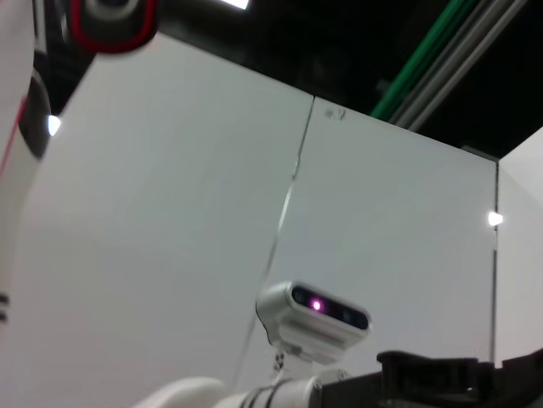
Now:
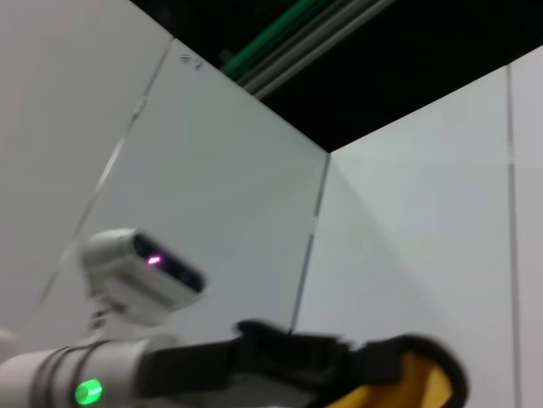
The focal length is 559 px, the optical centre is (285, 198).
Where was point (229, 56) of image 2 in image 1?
[386, 85]
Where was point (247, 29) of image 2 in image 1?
[399, 54]
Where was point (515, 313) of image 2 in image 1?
out of view
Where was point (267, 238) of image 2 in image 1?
[445, 262]
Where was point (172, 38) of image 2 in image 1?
[313, 97]
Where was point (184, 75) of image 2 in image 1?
[331, 126]
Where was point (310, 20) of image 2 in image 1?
[460, 26]
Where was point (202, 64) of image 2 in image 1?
[345, 113]
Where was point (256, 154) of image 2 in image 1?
[415, 181]
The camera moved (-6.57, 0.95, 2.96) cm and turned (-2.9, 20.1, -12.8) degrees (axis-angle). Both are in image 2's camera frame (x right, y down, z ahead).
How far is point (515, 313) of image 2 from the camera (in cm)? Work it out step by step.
Same point in image 1: out of view, so can't triangulate
Depth by eye ≈ 67.2 cm
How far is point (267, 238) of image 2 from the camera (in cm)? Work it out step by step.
Same point in image 1: (445, 262)
Lens distortion: small
Without the rotation = (445, 262) rotated by (2.9, -20.1, 12.8) degrees = (232, 243)
Shift in x = 232 - 267 = -35 px
Pixels from centre = 232 - 285 = -53 px
Depth = (focal length · move right - pixels from centre · move ahead) / shift = (559 · (-6.57) - (-53) · 2.96) / (-35) = (-3672.63 - (-156.88)) / (-35) = -3515.75 / (-35) = 100.5 cm
